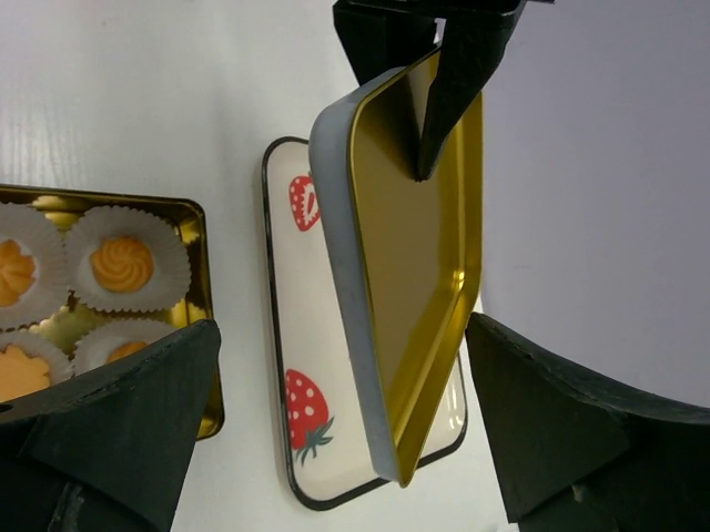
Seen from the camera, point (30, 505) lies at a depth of 0.07 meters.
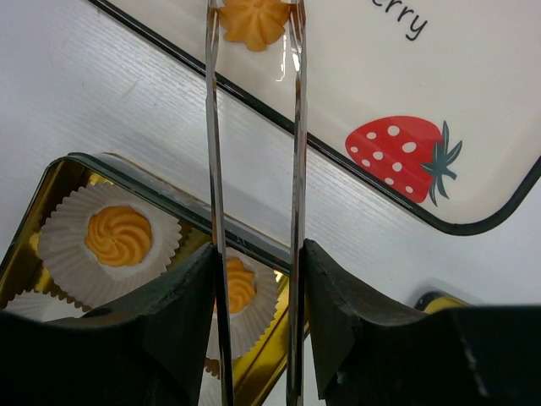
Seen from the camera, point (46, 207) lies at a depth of 0.18 meters.
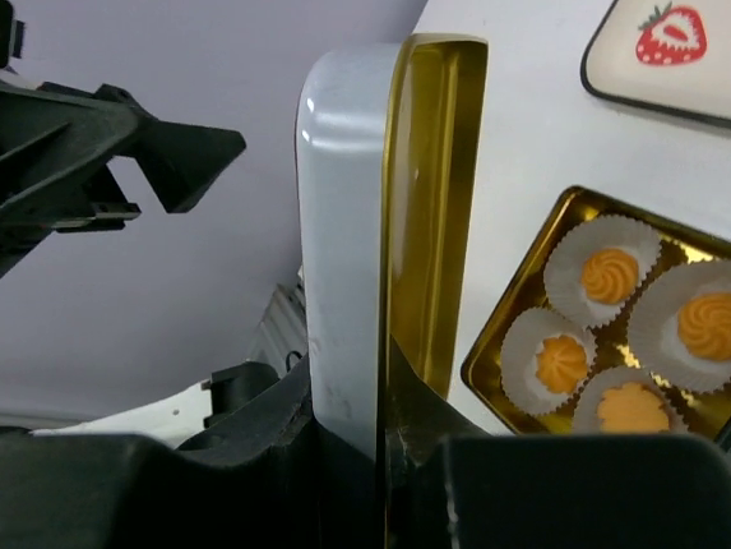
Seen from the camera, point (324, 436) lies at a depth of 0.09 meters.
